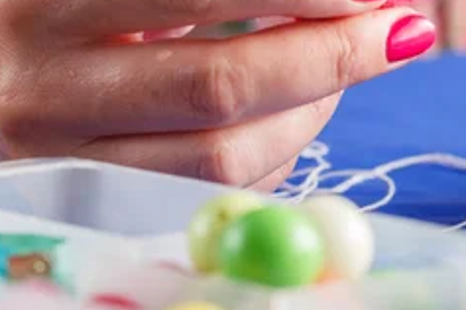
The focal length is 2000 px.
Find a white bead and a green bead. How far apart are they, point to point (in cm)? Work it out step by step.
White bead: pixel (343, 234), depth ≈ 50.5 cm
Green bead: pixel (272, 248), depth ≈ 48.9 cm
Offset across the image ≈ 1.6 cm
Depth offset = 50.5 - 48.9 = 1.6 cm
Total distance = √(offset across the image² + depth offset²) = √(1.6² + 1.6²) = 2.3 cm
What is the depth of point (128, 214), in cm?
57.3
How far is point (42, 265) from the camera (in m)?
0.51
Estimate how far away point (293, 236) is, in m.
0.49
